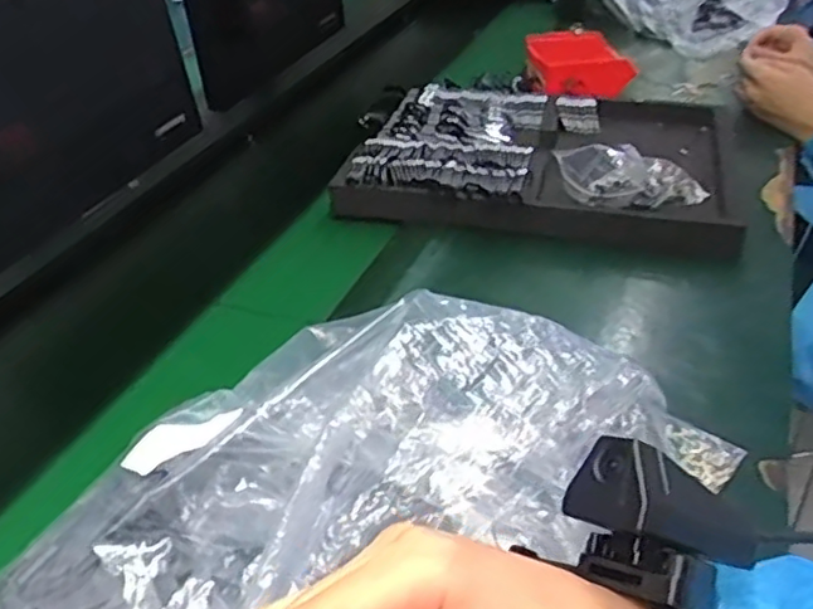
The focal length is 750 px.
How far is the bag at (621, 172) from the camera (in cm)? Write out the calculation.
Edges: (566, 193), (709, 193)
Real span ~ 15.3 cm
Span in pixels = 709 - 566 = 143 px
Depth = focal length * real span / span in pixels = 750 * 15.3 / 143 = 80.2 cm
